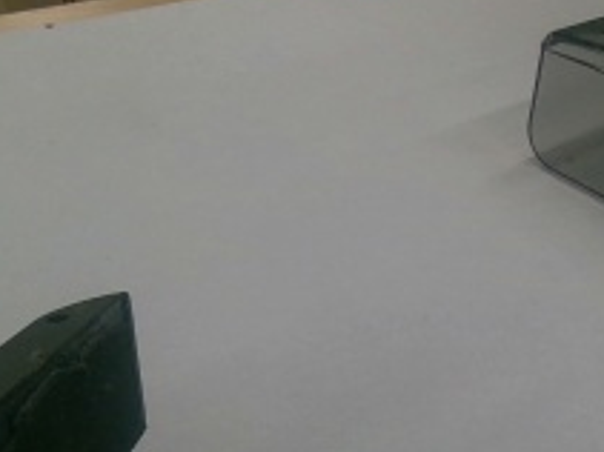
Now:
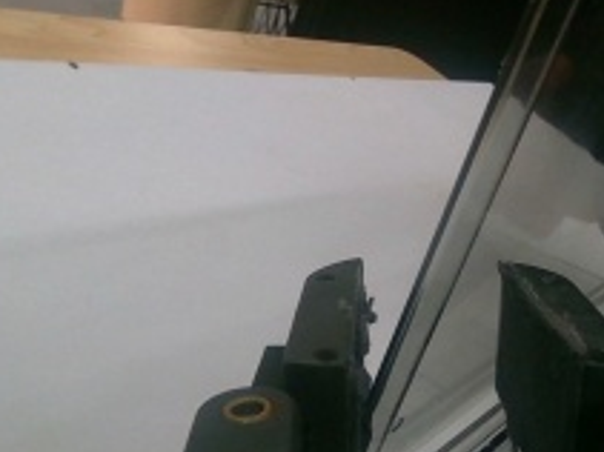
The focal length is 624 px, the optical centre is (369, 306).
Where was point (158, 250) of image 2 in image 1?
[418, 40]
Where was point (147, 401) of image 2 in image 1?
[432, 89]
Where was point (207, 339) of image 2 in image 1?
[458, 68]
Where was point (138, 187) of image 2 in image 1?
[397, 18]
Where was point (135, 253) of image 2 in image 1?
[406, 42]
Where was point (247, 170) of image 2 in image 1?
[462, 2]
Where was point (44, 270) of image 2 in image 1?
[361, 53]
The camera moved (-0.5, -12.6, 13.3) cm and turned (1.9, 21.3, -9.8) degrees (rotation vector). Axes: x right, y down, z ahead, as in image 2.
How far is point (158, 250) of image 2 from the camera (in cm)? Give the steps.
In image 1: (418, 40)
Lens distortion: small
With the camera's turn undone = (418, 40) rotated by (-1.9, -21.3, 9.8) degrees = (227, 50)
Disparity in y = 50 - 250 = -200 px
Pixels from centre = 50 - 306 = -256 px
Depth = (focal length * move down - pixels from centre * move ahead) / disparity = (624 * (-12.6) - (-256) * 13.3) / (-200) = (-7862.4 - (-3404.8)) / (-200) = -4457.6 / (-200) = 22.3 cm
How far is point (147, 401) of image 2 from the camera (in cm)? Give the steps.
In image 1: (432, 89)
Lens distortion: small
With the camera's turn undone = (432, 89) rotated by (-1.9, -21.3, 9.8) degrees = (233, 102)
Disparity in y = 102 - 401 = -299 px
Pixels from centre = 102 - 306 = -204 px
Depth = (focal length * move down - pixels from centre * move ahead) / disparity = (624 * (-12.6) - (-204) * 13.3) / (-299) = (-7862.4 - (-2713.2)) / (-299) = -5149.2 / (-299) = 17.2 cm
